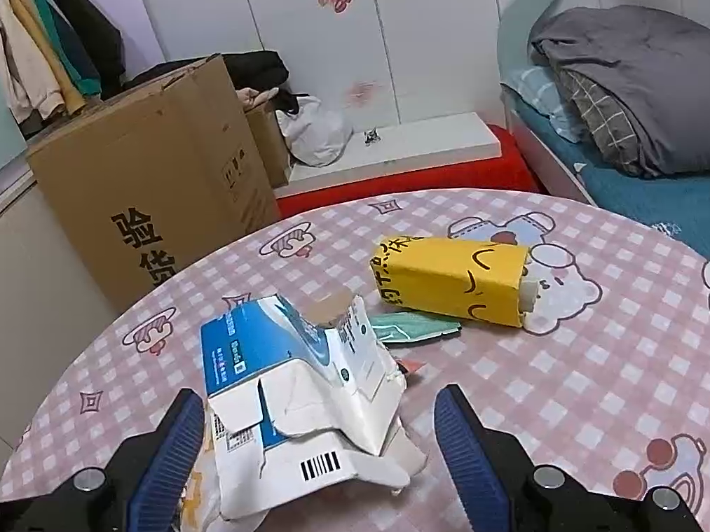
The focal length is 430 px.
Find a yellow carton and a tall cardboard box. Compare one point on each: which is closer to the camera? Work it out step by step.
Yellow carton: pixel (470, 279), depth ≈ 22.0 cm
Tall cardboard box: pixel (151, 181), depth ≈ 83.8 cm
Compare the depths: 22.0 < 83.8
Answer: yellow carton
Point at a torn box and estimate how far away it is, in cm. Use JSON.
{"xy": [303, 402], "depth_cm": 16.7}
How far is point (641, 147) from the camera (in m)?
0.694
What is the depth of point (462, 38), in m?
1.196
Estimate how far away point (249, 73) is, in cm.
115.8
